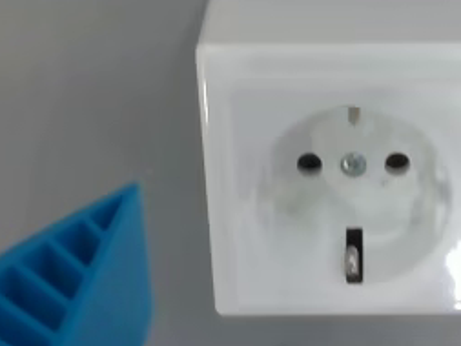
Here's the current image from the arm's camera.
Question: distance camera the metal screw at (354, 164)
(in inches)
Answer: The camera sees the metal screw at (354, 164) at a depth of 9.4 inches.

